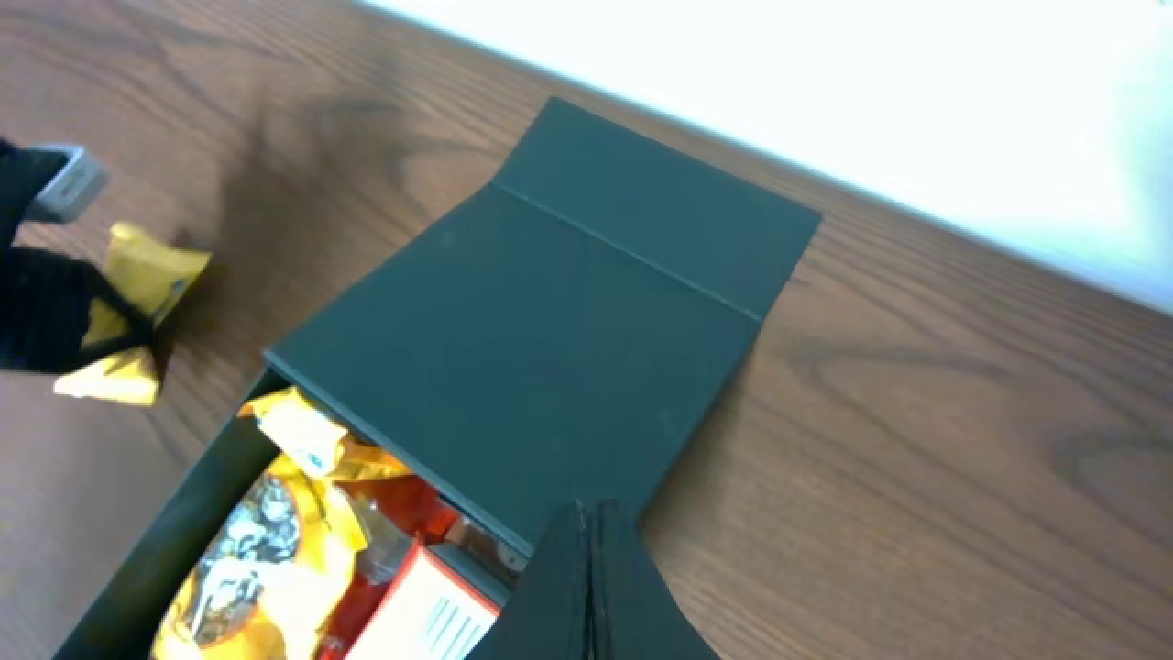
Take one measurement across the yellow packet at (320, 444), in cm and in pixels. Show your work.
Real span ≈ 7.0 cm
Opposite edges: (257, 399), (371, 480)
Apparent span = √((371 - 257)² + (480 - 399)²) = 140 px
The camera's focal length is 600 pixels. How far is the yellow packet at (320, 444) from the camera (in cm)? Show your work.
Distance = focal length · real span / apparent span = 600 · 7.0 / 140 = 30.0 cm
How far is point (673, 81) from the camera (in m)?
0.384
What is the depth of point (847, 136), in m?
0.340
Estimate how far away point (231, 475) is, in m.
0.315
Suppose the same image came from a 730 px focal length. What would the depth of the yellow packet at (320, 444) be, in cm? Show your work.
Distance = focal length · real span / apparent span = 730 · 7.0 / 140 = 36.5 cm
